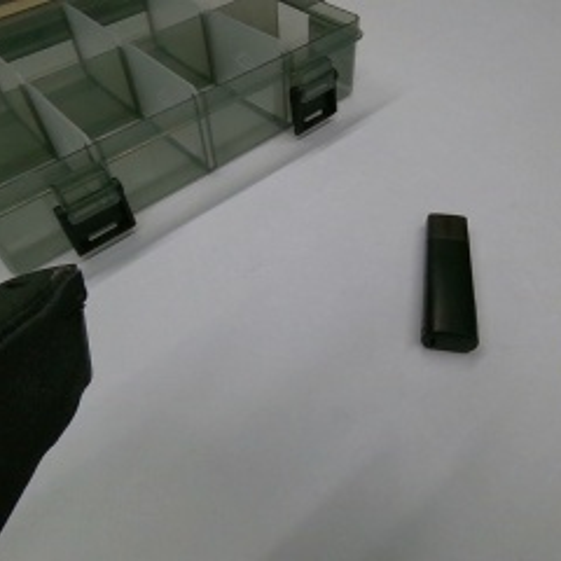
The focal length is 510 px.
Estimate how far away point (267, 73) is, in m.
0.224
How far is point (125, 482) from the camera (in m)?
0.149
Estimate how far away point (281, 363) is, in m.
0.173
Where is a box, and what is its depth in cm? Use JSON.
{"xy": [94, 106], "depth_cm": 26.3}
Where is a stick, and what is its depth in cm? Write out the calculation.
Pixel: (449, 281)
Endpoints: (424, 282), (473, 282)
Span in pixels = 473 − 424 = 49 px
Real span ≈ 1.8 cm
Depth = focal length × real span ÷ span in pixels = 510 × 1.8 ÷ 49 = 18.7 cm
